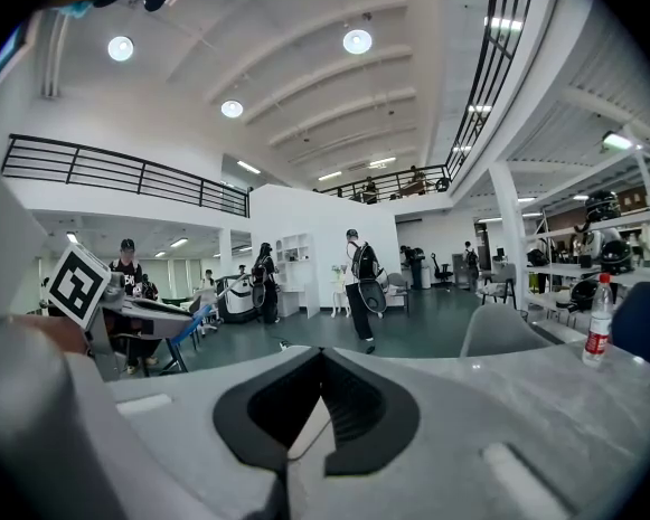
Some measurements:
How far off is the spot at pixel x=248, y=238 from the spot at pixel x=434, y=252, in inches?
approximately 243.1 in
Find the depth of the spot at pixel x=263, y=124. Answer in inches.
approximately 187.6 in
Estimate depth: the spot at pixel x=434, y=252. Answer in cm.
approximately 478.8 cm
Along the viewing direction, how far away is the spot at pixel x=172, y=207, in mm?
approximately 2892 mm
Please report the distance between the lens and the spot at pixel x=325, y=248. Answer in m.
approximately 3.792 m
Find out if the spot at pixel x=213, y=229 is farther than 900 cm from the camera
no
